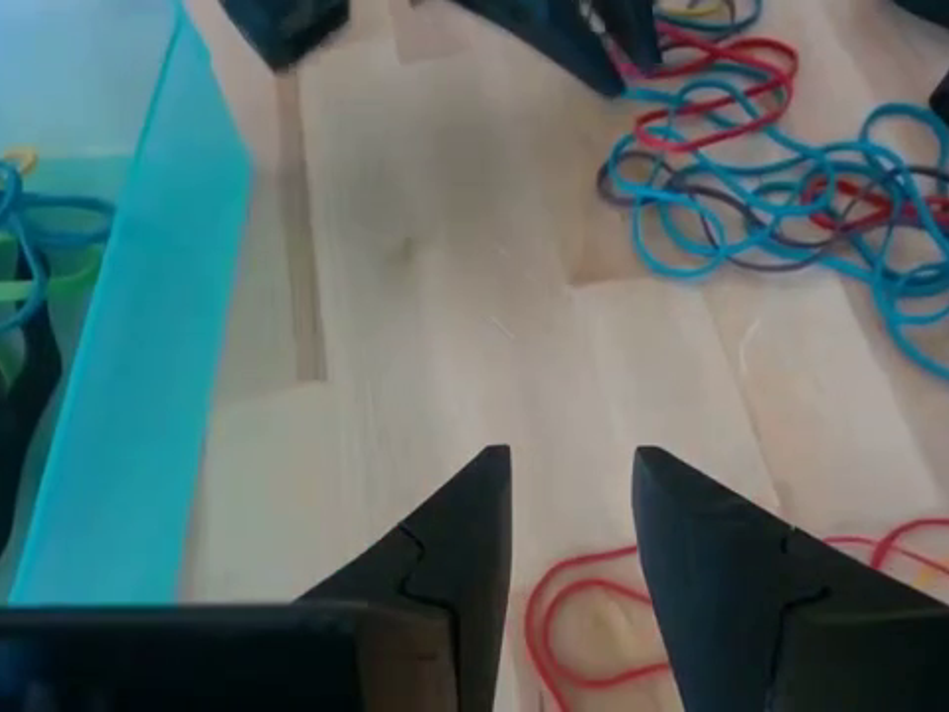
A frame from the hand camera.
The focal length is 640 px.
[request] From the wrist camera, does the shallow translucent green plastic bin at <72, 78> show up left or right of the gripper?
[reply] left
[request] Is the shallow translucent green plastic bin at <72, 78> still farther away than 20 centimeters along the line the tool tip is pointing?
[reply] no
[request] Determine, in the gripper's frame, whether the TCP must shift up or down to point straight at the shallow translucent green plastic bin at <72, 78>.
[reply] up
